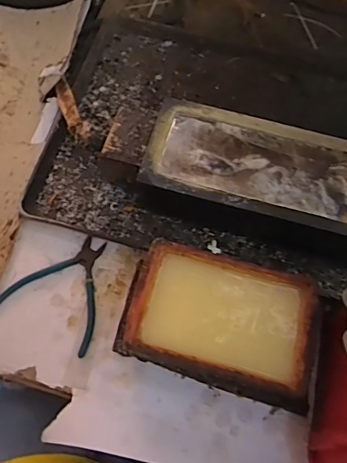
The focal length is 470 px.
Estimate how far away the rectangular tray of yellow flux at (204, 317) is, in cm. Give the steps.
Opposite edges: (128, 293), (316, 350)
Real span ≈ 23.0 cm
Span in the image = sqrt((316 - 128)^2 + (350 - 293)^2) = 196 px
Depth = focal length * real span / span in the image = 470 * 23.0 / 196 = 55.2 cm
